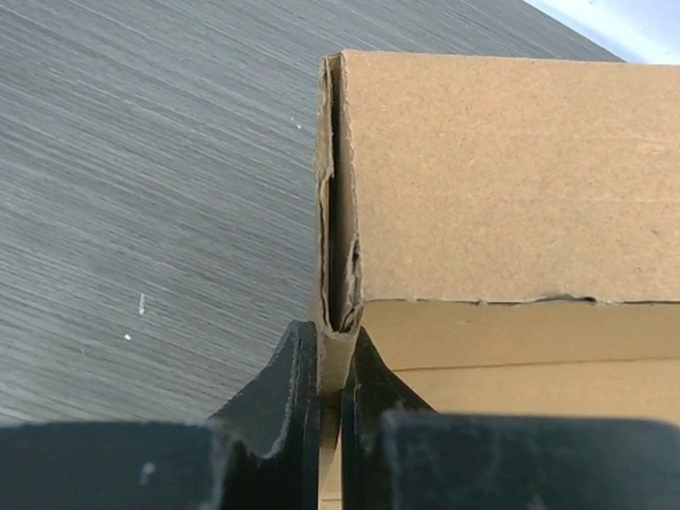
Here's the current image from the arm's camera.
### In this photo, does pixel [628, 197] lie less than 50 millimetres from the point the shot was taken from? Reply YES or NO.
NO

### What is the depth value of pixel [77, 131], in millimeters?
277

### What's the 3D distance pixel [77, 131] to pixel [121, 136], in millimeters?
22

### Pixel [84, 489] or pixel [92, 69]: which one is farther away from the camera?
pixel [92, 69]

